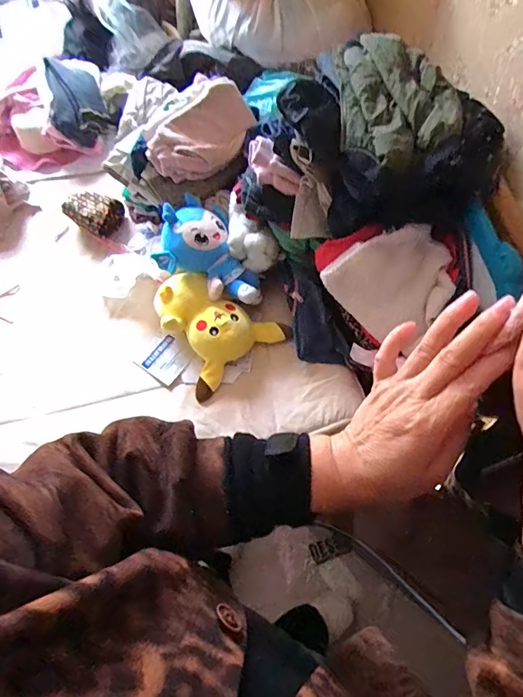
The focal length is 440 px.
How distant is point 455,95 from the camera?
78.9 cm

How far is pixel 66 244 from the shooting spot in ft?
3.96

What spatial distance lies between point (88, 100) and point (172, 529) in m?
1.44

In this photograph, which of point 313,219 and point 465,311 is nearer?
point 465,311

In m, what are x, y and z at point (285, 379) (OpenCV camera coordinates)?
(0.055, 0.071, 1.013)

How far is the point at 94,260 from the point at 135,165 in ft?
0.88

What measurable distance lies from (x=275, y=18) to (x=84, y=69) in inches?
24.61

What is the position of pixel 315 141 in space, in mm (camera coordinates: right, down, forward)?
(101, -391, 837)

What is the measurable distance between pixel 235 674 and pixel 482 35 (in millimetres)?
1099

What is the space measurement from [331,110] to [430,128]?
0.609 ft

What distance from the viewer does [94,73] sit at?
1394mm

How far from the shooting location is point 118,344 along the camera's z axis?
1075 millimetres

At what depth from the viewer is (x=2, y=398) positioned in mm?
1071

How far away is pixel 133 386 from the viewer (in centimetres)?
102.8

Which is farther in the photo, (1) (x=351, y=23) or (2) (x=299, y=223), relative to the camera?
(1) (x=351, y=23)

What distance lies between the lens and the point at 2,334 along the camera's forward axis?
42.93 inches

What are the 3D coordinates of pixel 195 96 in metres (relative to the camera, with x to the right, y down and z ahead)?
(-0.162, -0.617, 1.084)

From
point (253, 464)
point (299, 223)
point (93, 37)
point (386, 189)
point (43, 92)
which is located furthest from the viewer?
point (93, 37)

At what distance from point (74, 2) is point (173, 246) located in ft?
3.38

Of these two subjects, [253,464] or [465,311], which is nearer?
[465,311]

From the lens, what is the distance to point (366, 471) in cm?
30.1

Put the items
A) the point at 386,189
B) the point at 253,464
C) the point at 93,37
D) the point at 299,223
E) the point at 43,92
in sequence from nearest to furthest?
1. the point at 253,464
2. the point at 386,189
3. the point at 299,223
4. the point at 43,92
5. the point at 93,37

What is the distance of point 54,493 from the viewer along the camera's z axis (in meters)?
0.26
